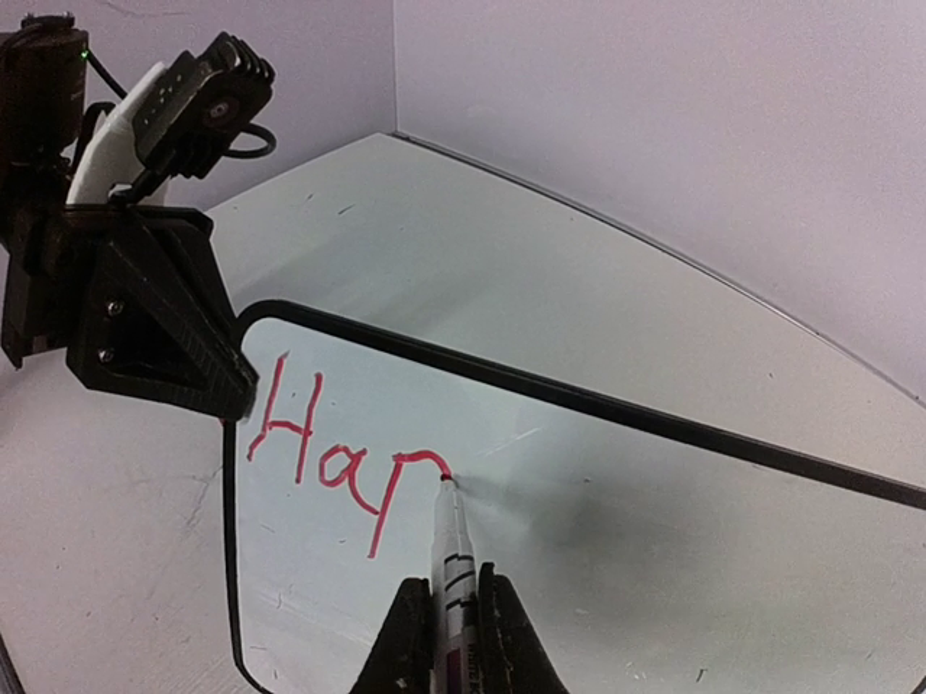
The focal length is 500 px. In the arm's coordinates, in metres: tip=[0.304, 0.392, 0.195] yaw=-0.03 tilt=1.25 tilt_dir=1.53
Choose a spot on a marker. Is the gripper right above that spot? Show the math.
Marker: pixel (457, 675)
Spot straight below the gripper: (451, 692)
Error right in the image ≈ -0.002 m
Error up in the image ≈ -0.020 m (as if seen from straight overhead; perspective puts the point's pixel above the landing spot)
Image right, in the arm's axes = (cos(yaw), sin(yaw)) = (cos(-0.03), sin(-0.03)) = (1.000, -0.030)
Image up, in the arm's axes = (-sin(yaw), cos(yaw)) = (0.030, 1.000)
Move = error right * image right + error up * image up = -0.002 * (1.000, -0.030) + (-0.020) * (0.030, 1.000) = (-0.003, -0.020) m
New position = tip + move = (0.304, 0.392) + (-0.003, -0.020) = (0.301, 0.372) m
Distance to move = sqrt((-0.003)^2 + (-0.020)^2) = 0.02022 m
Lined up (within 0.02 m)? 0.02022 >= 0.02, so no
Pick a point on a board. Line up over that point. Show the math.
Board: pixel (670, 564)
Spot straight below the gripper: (451, 692)
Error right in the image ≈ 0.062 m
Error up in the image ≈ 0.015 m
Image right, in the arm's axes = (cos(yaw), sin(yaw)) = (cos(-0.03), sin(-0.03)) = (1.000, -0.030)
Image up, in the arm's axes = (-sin(yaw), cos(yaw)) = (0.030, 1.000)
Move = error right * image right + error up * image up = 0.062 * (1.000, -0.030) + 0.015 * (0.030, 1.000) = (0.062, 0.013) m
New position = tip + move = (0.304, 0.392) + (0.062, 0.013) = (0.366, 0.405) m
Distance to move = sqrt(0.062^2 + 0.013^2) = 0.063 m
Lined up before the move (within 0.02 m)? 0.063 >= 0.02, so no
